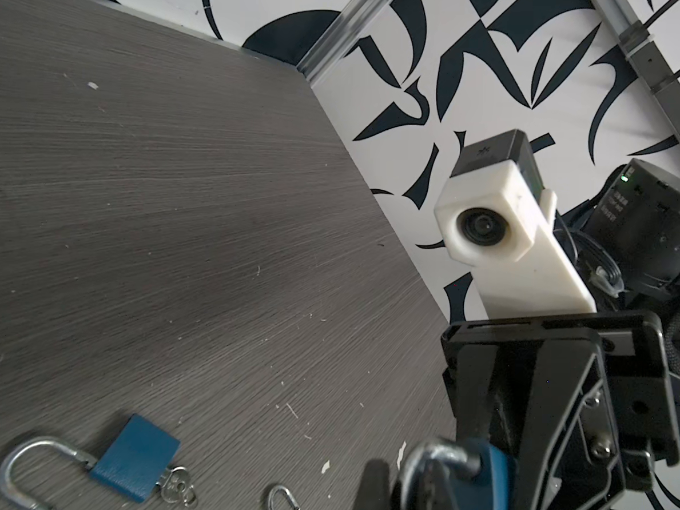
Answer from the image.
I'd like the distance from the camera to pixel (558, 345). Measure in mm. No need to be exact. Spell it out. One hundred forty-four millimetres.
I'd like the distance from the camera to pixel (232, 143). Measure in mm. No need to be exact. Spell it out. Four hundred ninety-four millimetres.
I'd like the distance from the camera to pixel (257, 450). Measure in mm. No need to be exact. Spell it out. Three hundred twenty millimetres.
